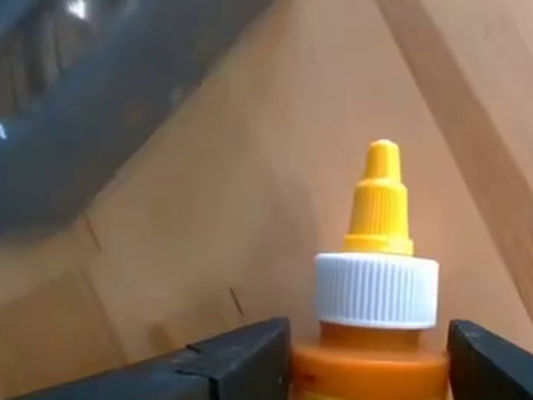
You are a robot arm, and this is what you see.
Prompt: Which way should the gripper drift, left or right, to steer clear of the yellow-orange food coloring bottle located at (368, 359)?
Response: left

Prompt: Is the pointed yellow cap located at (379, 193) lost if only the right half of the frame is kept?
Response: no

